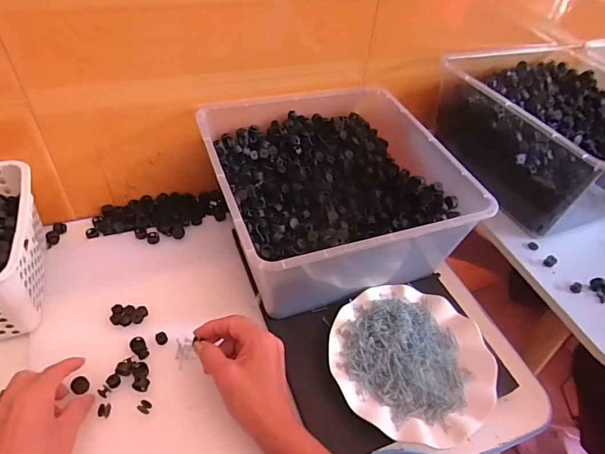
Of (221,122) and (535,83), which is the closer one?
(221,122)

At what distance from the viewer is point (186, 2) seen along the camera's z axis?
1.574 ft

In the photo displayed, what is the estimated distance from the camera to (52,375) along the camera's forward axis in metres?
0.398

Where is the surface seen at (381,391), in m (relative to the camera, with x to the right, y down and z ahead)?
(0.085, 0.177, 0.449)

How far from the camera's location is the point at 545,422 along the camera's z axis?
0.463 m

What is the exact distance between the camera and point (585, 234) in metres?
0.609

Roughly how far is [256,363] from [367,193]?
0.314 m

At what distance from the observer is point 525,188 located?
57.9 centimetres

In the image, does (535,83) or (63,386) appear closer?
(63,386)

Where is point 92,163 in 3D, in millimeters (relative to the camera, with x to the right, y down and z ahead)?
(-292, -89, 582)

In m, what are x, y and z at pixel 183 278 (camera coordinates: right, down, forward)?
(-0.157, 0.068, 0.555)

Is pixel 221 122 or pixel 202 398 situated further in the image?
pixel 221 122

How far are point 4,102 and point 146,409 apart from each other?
0.391 m

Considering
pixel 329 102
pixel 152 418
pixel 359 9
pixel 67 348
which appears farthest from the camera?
pixel 329 102

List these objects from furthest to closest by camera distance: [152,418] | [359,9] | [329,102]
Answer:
[329,102]
[359,9]
[152,418]

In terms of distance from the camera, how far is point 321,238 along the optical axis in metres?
0.532

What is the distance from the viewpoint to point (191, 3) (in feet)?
1.579

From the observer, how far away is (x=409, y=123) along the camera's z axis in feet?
2.013

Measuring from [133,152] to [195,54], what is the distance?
0.167m

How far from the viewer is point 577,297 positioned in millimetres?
511

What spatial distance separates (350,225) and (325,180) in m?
0.086

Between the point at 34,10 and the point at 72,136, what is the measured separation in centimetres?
15.5

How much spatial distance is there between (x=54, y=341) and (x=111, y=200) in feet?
0.750
